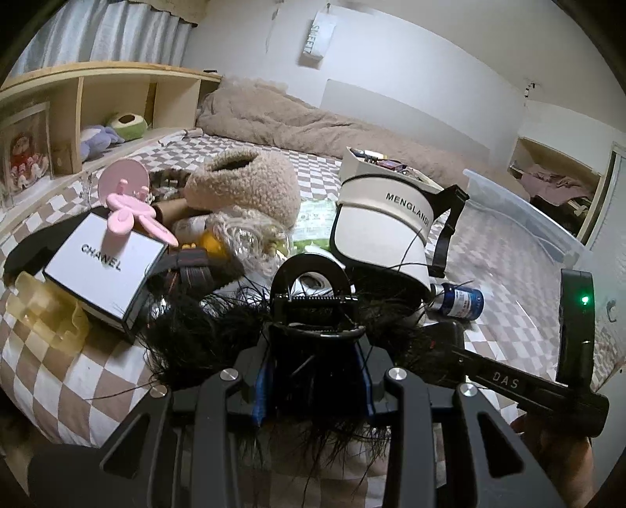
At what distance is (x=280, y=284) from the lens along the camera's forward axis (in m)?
0.128

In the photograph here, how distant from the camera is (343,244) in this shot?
27.9 centimetres

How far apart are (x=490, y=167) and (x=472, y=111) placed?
0.388 meters

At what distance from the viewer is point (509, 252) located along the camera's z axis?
26.57 inches

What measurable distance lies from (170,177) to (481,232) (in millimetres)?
1002

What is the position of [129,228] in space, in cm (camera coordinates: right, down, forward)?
(-17.2, -3.9, 17.9)

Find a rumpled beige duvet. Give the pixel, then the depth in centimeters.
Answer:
[297,125], 95.2 centimeters

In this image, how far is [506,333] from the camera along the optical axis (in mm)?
313

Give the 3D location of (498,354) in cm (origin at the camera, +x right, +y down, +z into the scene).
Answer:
(28.3, 13.0, 26.5)

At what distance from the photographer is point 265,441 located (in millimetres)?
145

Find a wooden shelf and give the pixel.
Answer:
(102, 78)

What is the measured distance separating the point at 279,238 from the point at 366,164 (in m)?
0.469

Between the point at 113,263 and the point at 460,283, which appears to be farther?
the point at 460,283

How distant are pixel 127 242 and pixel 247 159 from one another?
189 mm

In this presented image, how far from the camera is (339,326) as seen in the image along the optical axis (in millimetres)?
109

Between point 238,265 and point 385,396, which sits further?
point 238,265

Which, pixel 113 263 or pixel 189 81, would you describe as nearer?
pixel 113 263

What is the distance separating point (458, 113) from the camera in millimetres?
1048

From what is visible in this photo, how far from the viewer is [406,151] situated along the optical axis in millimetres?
985
